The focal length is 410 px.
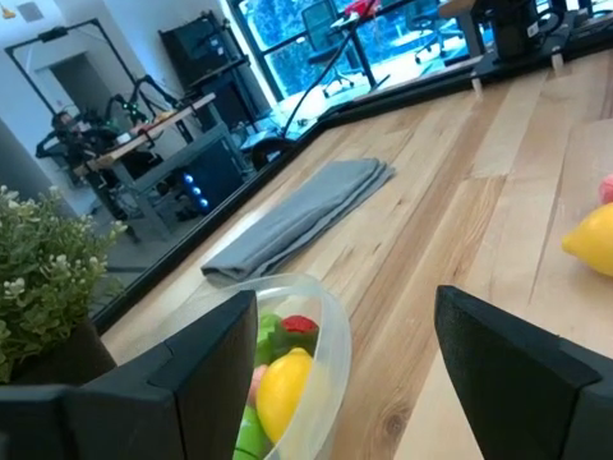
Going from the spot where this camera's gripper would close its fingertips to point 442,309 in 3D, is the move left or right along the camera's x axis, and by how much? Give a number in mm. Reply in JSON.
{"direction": "right", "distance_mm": 23}

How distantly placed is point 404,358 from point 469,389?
18.5 cm

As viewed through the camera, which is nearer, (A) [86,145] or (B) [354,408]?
(B) [354,408]

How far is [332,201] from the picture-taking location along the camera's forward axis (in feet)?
1.597

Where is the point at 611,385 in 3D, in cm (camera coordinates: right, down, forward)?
(4.2, 2.2, 5.7)

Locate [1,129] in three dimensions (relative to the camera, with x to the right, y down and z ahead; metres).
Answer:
(-2.685, -0.883, 3.608)

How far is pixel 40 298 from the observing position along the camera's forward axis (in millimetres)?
284

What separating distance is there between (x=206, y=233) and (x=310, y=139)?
0.306 metres

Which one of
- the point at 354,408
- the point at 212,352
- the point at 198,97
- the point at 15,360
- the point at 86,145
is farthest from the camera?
the point at 198,97

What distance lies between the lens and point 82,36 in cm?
368.9

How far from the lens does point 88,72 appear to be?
3.736 meters

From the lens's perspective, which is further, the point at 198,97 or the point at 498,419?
the point at 198,97

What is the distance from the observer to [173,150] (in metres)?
3.651

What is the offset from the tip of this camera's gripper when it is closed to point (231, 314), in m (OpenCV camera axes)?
(-0.026, -0.002, -0.022)

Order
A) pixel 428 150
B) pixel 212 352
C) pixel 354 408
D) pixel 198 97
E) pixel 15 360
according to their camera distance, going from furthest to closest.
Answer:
pixel 198 97, pixel 428 150, pixel 15 360, pixel 354 408, pixel 212 352

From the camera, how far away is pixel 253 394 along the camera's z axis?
0.242 metres

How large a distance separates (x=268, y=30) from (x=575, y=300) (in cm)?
481.2

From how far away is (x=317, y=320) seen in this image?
28.6 centimetres

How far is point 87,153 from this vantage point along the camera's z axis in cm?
339.0

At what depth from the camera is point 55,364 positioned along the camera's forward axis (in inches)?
12.20

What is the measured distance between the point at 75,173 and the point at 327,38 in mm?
2948

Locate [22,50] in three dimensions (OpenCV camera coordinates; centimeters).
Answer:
(-240.2, -151.6, 346.5)

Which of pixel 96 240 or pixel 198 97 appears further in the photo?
pixel 198 97

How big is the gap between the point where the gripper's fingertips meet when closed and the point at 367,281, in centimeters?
24.4

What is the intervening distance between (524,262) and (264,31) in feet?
15.583

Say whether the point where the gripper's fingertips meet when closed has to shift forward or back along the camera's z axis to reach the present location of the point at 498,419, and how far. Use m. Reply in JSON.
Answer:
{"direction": "back", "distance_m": 0.033}

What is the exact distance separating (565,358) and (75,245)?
332 mm
